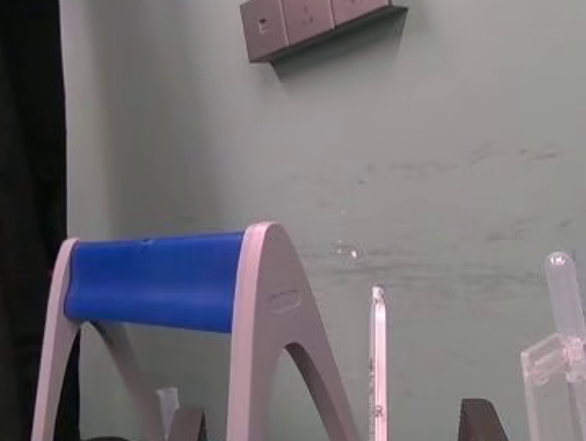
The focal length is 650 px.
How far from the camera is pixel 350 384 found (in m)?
0.915

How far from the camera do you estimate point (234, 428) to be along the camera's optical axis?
0.407 metres

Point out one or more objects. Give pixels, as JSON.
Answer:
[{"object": "thermometer", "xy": [376, 409]}]

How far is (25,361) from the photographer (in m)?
0.959

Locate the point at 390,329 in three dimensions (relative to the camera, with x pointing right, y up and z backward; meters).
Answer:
(0.128, -0.141, -0.845)

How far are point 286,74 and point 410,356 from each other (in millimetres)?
428

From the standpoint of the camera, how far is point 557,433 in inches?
14.07

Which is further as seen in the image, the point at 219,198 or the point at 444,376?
the point at 219,198

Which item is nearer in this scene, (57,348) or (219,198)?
(57,348)

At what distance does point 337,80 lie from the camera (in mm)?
858

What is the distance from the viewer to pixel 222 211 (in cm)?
107.5

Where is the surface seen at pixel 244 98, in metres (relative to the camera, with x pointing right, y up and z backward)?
(-0.076, 0.190, -0.998)

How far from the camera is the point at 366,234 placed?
0.855m

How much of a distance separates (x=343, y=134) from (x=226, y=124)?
255 mm

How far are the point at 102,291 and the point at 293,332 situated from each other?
0.219 meters

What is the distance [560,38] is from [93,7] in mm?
985

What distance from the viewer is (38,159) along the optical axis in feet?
4.022

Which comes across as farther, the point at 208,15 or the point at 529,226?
the point at 208,15
